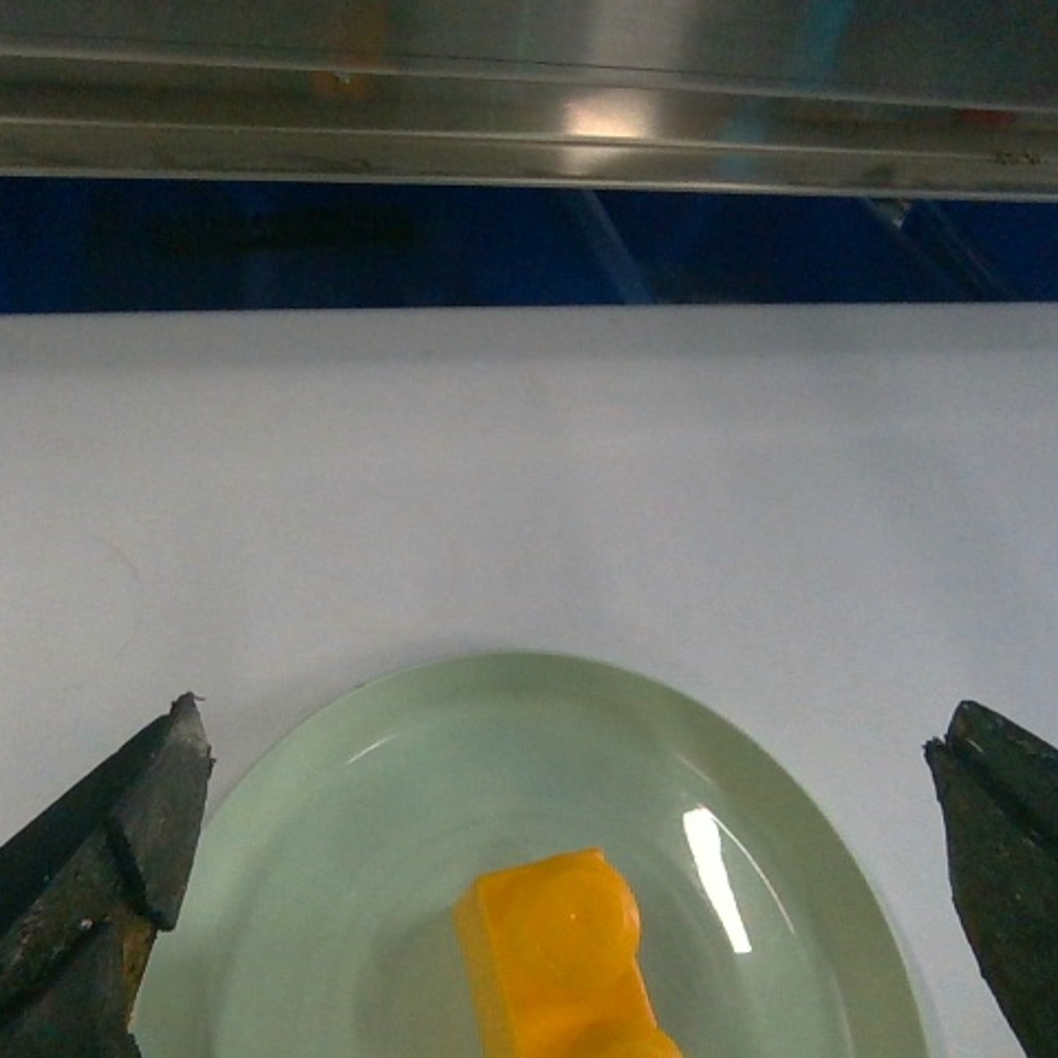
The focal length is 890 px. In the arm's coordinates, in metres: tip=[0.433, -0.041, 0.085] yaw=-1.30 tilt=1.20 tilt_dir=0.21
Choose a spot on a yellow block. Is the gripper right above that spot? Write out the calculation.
Yellow block: at (569, 959)
Where the gripper would land: (448, 1001)
Offset right in the picture: about 0.019 m
Offset up in the picture: about -0.002 m
Picture right, in the arm's axes = (cos(yaw), sin(yaw)) = (cos(-1.30), sin(-1.30)) = (0.267, -0.964)
Picture up, in the arm's axes = (-sin(yaw), cos(yaw)) = (0.964, 0.267)
Move = offset right * picture right + offset up * picture up = 0.019 * (0.267, -0.964) + (-0.002) * (0.964, 0.267) = (0.003, -0.019) m
Goal = tip + move = (0.433, -0.041) + (0.003, -0.019) = (0.436, -0.060) m
Length of the move = sqrt(0.003^2 + (-0.019)^2) = 0.019 m
Lined up (within 0.02 m)? 0.019 < 0.02, so yes
